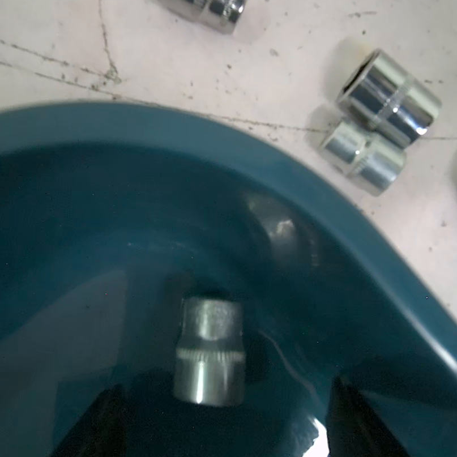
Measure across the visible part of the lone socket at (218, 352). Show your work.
Actual span ~ 1.8 cm
Endpoints: (175, 350), (245, 354)
Apparent span = sqrt((245 - 175)**2 + (354 - 350)**2) = 70 px
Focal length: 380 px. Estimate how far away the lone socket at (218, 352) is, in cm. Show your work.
Depth = focal length * actual span / apparent span = 380 * 1.8 / 70 = 9.8 cm
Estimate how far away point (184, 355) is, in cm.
9.7
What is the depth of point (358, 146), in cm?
11.6
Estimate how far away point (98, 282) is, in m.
0.11
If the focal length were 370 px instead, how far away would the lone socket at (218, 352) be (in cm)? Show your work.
Depth = focal length * actual span / apparent span = 370 * 1.8 / 70 = 9.5 cm
